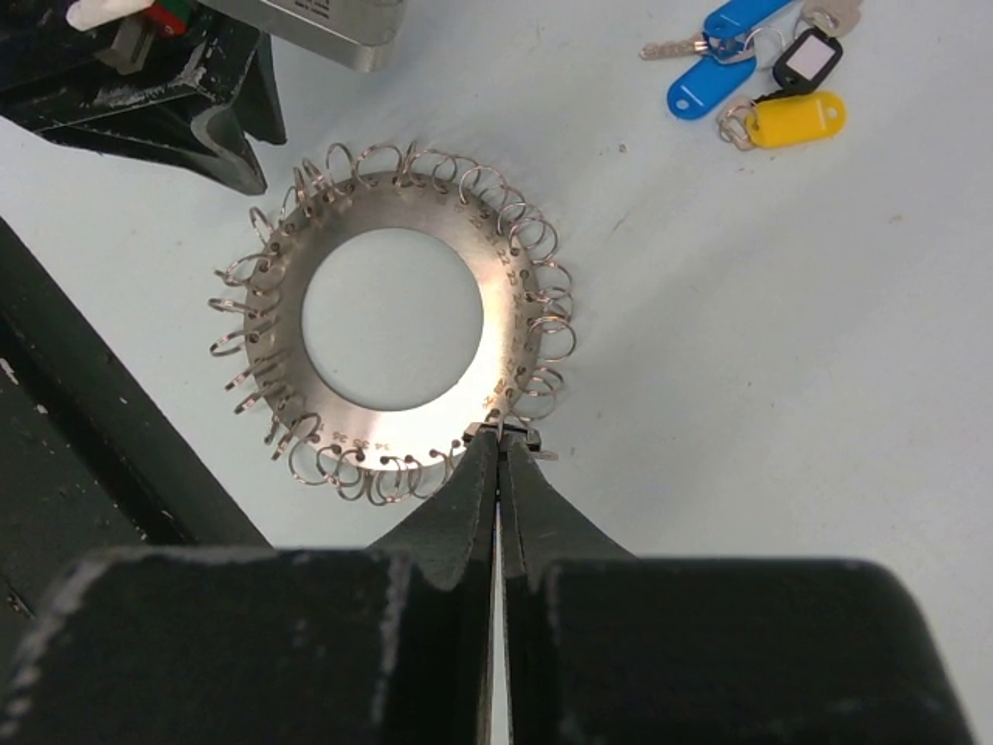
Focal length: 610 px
Prompt: Let's figure out how wide the black-rimmed key tag at 815,53 is.
Response: 22 millimeters.

Prompt: Camera-to-black-rimmed key tag at 815,53 range?
Response: 279 millimeters.

Prompt: What does the black-rimmed key tag at 815,53 measure lengthwise?
Response: 37 millimeters.

